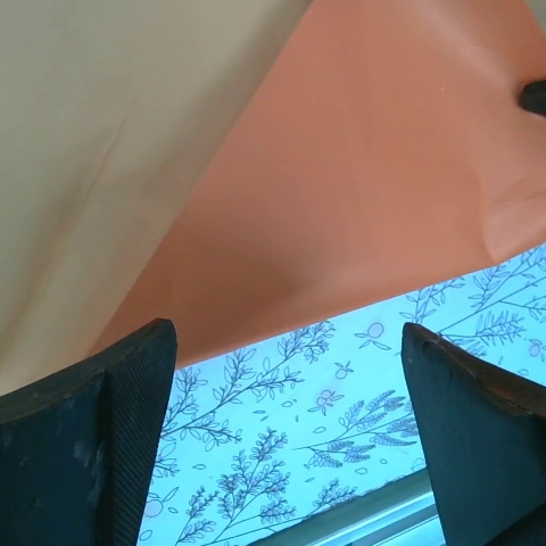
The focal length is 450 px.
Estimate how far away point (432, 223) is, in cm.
22.1
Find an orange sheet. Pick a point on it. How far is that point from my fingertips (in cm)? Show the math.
Where the fingertips would meet: pixel (287, 330), depth ≈ 14.9 cm
Orange sheet: pixel (382, 171), depth ≈ 20.8 cm
Ahead = object depth − fingertip depth = 20.8 − 14.9 = 5.9 cm
Right of the fingertips ≈ 4.5 cm
Down from the fingertips ≈ -6.7 cm
Straight-line distance = √(ahead² + right² + down²) = √(5.9² + 4.5² + (-6.7)²) = 10.0 cm
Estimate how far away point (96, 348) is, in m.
0.19
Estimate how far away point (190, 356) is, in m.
0.20
